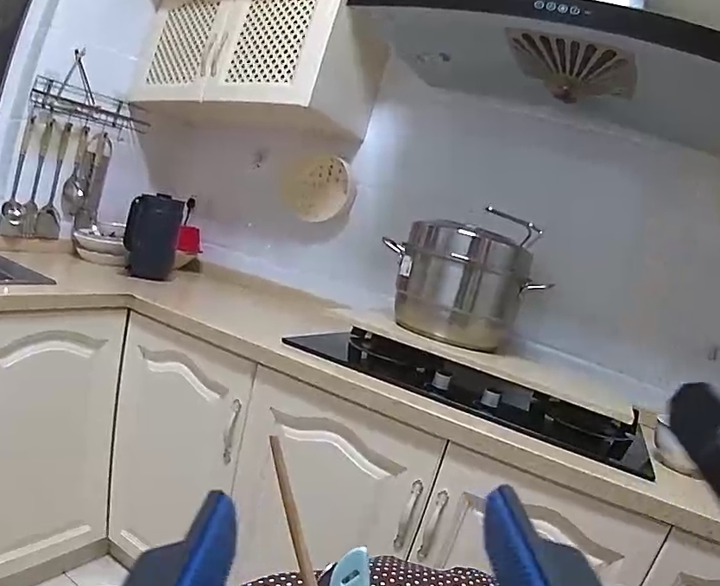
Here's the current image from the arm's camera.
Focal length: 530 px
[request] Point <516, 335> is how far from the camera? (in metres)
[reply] 1.312
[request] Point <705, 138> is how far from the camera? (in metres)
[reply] 1.051
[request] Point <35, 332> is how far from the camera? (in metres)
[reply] 0.928
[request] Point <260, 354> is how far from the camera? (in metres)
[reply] 0.980
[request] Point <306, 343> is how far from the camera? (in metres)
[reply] 1.072
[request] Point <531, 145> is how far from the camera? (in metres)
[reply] 1.303
